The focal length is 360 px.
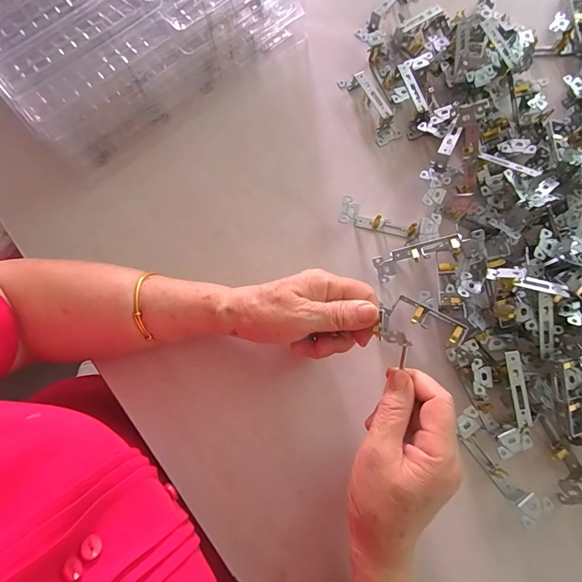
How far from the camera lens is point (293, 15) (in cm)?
44.3

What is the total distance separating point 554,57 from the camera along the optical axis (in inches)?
18.63

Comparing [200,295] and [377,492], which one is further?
[200,295]

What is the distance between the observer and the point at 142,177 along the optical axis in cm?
42.9

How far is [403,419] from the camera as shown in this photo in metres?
0.265

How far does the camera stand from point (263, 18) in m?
0.431

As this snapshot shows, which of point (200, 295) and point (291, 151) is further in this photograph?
point (291, 151)

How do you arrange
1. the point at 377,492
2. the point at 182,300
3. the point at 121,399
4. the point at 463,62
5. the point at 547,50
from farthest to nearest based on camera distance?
1. the point at 547,50
2. the point at 463,62
3. the point at 121,399
4. the point at 182,300
5. the point at 377,492

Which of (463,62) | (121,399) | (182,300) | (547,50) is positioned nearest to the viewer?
(182,300)

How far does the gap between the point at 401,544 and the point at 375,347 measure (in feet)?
0.541

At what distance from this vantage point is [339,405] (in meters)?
0.356

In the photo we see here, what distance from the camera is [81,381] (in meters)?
0.469

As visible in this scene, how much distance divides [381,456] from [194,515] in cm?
19.5

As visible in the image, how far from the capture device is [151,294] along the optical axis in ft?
1.044

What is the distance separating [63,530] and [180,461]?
0.151 m

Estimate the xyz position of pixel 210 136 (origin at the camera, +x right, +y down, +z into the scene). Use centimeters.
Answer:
(-9.9, -19.0, 44.3)

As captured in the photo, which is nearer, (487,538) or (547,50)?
(487,538)

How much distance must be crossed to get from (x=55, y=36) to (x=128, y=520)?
1.469 ft

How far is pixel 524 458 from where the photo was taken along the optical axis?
0.357 m

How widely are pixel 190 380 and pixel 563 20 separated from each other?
620 millimetres

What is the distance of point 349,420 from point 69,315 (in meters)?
0.274

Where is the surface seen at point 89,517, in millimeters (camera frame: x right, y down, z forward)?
(-120, 135, 216)

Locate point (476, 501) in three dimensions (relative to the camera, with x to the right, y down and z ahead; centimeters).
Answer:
(17.5, 19.9, 34.2)
